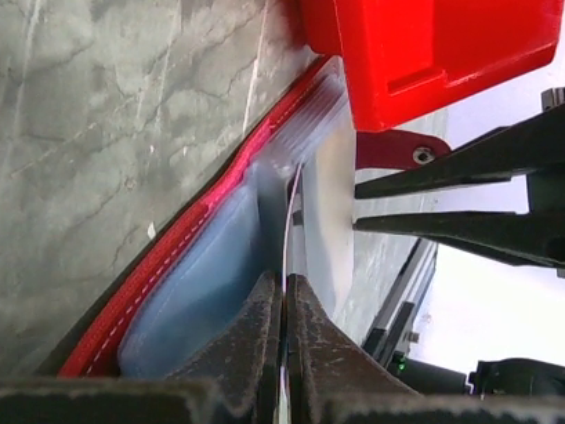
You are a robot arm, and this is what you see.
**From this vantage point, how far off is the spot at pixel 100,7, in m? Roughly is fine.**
It's about 0.10 m away.

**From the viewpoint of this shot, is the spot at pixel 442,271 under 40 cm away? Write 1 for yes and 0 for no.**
0

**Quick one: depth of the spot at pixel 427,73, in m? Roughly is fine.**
Close to 0.16 m.

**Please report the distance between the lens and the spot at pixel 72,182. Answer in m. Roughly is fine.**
0.10 m, roughly.

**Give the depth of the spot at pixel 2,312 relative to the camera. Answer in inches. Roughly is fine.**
Roughly 3 in.

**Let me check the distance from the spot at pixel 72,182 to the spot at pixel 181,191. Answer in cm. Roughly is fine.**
It's about 4 cm.

